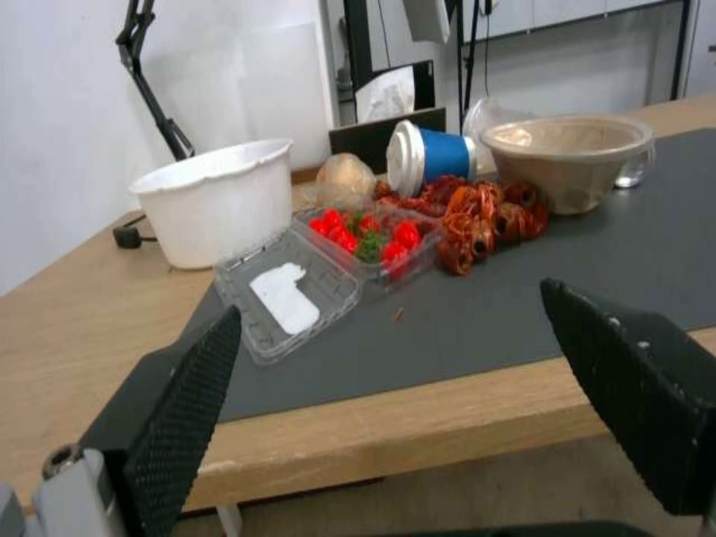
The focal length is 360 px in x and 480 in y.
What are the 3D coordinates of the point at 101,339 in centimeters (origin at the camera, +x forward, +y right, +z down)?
(39.1, -28.2, 5.0)

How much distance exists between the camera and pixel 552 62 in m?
2.811

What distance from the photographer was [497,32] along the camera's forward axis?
242.9cm

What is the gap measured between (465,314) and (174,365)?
0.262m

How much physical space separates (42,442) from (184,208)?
0.786 feet

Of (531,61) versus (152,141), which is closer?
(152,141)

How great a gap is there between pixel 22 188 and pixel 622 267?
1.140 meters

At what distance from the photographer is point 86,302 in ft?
1.578

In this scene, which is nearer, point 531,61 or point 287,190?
point 287,190

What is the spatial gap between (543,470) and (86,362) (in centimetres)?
116.2

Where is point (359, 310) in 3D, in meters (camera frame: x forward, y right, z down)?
(0.347, 0.000, 0.023)

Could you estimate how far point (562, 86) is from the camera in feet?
9.420

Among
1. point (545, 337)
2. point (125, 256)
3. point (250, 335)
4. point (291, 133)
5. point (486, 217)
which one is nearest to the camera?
point (545, 337)

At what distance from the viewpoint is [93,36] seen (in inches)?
29.07

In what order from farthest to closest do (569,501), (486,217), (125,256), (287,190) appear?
1. (569,501)
2. (125,256)
3. (287,190)
4. (486,217)

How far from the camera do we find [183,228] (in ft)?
1.536

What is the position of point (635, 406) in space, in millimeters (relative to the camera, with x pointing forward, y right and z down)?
(81, 61, 21)

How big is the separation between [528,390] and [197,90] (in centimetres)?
79.9

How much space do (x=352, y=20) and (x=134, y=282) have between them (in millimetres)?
676

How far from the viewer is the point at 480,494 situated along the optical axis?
41.89 inches

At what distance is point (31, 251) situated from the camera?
0.870 m

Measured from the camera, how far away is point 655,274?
1.023 ft

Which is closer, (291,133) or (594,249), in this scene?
(594,249)
